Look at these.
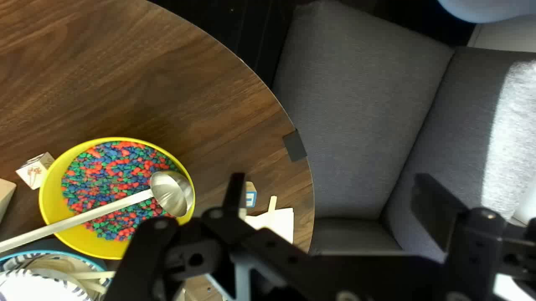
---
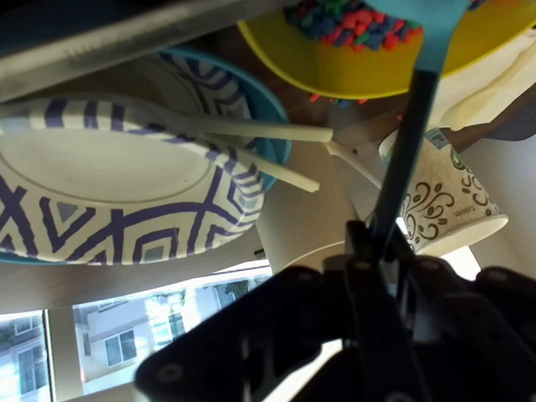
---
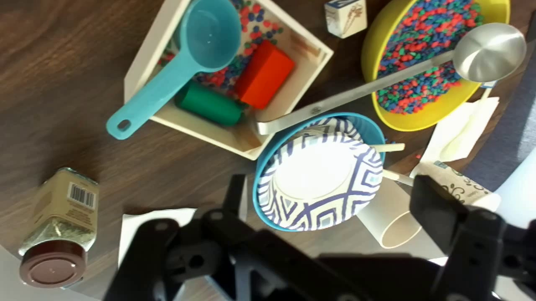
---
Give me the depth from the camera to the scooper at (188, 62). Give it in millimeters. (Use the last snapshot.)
246
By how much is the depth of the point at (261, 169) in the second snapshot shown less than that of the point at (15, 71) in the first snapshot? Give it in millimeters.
122
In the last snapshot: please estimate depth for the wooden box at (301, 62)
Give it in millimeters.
305
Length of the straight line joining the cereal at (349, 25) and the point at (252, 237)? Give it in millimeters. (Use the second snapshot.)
349
